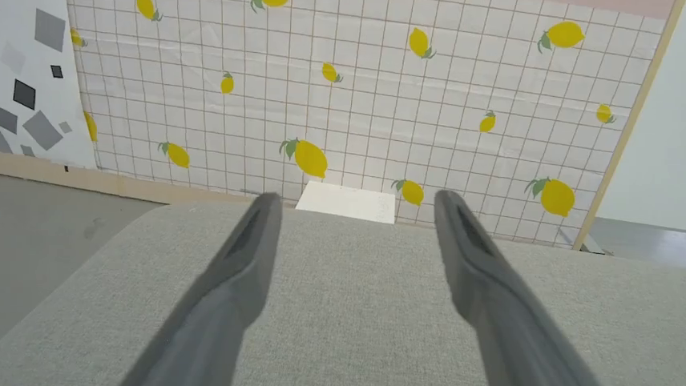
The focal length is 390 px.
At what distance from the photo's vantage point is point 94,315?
30.1 cm

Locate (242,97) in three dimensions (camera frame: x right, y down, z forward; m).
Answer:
(-0.235, -0.226, 0.915)

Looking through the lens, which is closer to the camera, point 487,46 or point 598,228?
point 487,46

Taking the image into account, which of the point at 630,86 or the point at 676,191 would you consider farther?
the point at 676,191

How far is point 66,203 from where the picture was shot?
42.46 inches

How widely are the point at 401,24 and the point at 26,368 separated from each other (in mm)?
788

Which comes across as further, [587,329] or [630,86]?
[630,86]

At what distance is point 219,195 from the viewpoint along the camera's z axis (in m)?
1.060

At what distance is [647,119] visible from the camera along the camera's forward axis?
0.986 m

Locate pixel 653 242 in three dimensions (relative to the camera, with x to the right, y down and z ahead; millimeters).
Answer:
(936, 149, 1168)

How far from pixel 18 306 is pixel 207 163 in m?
0.491

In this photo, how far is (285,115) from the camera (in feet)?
3.032

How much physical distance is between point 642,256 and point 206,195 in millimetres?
1228

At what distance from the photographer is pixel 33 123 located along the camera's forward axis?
3.372 ft

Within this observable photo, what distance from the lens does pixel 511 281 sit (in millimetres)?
96

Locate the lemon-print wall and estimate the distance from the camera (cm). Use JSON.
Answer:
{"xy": [352, 86], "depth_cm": 87.2}

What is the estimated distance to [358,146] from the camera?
940 millimetres

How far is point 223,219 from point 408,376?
0.260 metres
